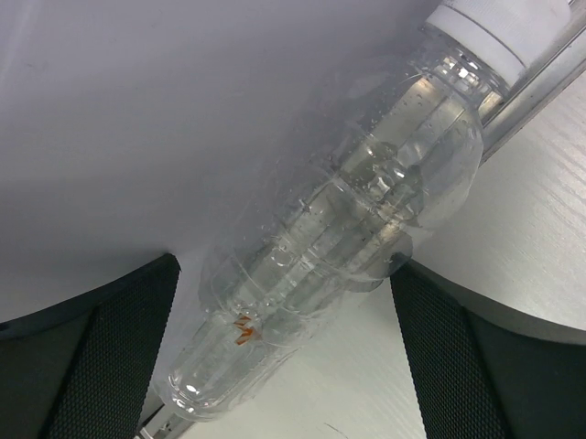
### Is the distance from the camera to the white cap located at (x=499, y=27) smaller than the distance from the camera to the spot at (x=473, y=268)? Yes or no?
Yes.

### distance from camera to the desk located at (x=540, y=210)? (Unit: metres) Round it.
It's 0.12 metres away.

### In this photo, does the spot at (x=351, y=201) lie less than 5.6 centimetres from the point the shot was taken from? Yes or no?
No.

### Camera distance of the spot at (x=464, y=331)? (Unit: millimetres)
Maybe 76 millimetres.

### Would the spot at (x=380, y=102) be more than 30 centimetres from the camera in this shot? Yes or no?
No.

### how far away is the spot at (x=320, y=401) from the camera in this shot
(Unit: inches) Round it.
7 inches, roughly.

